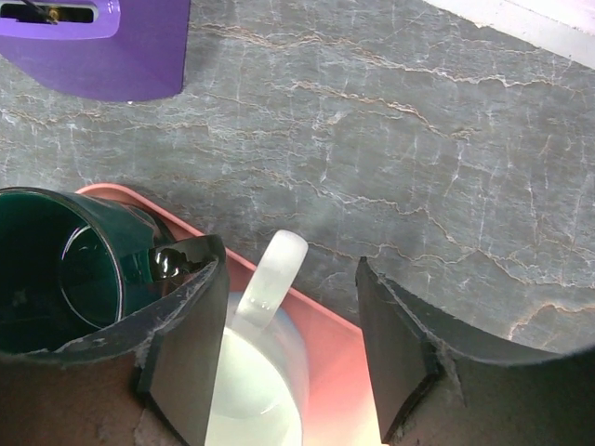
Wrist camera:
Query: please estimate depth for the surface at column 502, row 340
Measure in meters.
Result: Depth: 0.077 m.
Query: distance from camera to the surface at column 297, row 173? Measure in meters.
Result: That's 0.243 m.
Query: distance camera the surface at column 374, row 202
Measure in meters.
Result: That's 0.240 m.
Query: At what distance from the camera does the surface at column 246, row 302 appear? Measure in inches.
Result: Somewhere near 6.3 in.
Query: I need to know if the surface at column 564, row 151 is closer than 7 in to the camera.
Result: No
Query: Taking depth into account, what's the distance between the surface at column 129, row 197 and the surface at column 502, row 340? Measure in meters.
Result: It's about 0.216 m.
